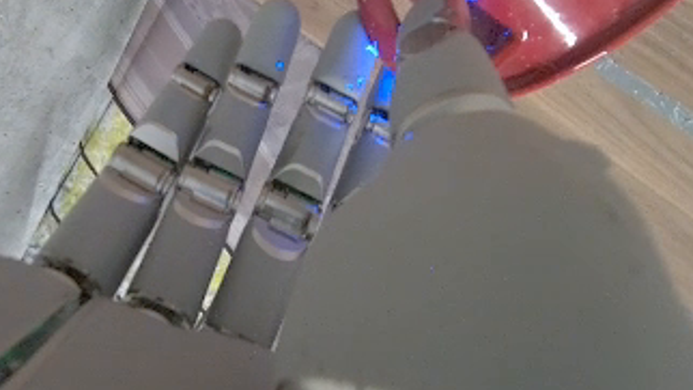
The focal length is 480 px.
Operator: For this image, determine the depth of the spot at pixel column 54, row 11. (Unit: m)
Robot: I'd say 0.547 metres.
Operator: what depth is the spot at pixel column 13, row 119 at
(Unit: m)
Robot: 0.575 metres from the camera.
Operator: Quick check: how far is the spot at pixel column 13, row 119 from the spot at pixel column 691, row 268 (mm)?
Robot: Approximately 798 millimetres.
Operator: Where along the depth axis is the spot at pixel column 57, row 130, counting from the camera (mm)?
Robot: Roughly 683 millimetres from the viewpoint.
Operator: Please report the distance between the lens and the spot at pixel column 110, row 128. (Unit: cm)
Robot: Estimated at 55.9 centimetres.
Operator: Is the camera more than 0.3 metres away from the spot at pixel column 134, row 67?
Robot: Yes.
